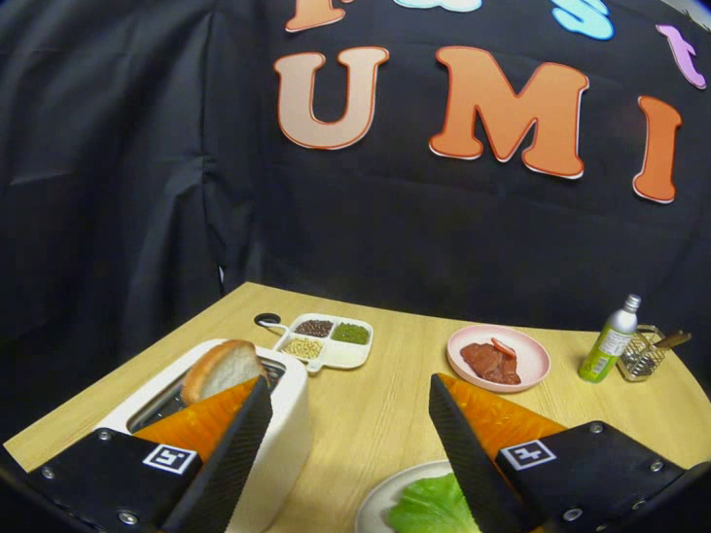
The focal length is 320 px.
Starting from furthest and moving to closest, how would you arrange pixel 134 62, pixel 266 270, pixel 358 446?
1. pixel 266 270
2. pixel 134 62
3. pixel 358 446

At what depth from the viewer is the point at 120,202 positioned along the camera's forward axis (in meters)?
0.647

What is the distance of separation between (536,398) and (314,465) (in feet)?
1.229

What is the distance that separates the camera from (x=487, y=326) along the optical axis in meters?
0.615

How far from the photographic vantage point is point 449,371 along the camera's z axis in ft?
1.716

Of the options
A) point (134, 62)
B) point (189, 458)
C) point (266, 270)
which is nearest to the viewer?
point (189, 458)

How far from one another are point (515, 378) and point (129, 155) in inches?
40.82

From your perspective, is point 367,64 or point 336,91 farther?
point 336,91

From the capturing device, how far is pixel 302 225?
0.893 metres

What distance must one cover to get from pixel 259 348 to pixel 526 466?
282 mm

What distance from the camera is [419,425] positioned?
0.394m

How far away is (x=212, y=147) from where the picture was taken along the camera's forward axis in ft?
2.748

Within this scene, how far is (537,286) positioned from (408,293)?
1.123 feet

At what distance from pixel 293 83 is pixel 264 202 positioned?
1.384ft

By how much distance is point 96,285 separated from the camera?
63.0 centimetres

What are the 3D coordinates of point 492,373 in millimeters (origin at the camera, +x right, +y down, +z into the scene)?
(229, 207, 474)

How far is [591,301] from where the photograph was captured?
665 mm

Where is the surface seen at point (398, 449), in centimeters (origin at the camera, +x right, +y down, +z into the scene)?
(5.6, 27.4, 34.8)

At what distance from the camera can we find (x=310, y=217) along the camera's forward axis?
869mm

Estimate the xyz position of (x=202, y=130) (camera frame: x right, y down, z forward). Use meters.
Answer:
(-0.466, -0.469, 0.808)

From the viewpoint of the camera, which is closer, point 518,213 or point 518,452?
point 518,452

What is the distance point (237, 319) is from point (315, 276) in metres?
0.352

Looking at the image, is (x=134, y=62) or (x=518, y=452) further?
(x=134, y=62)
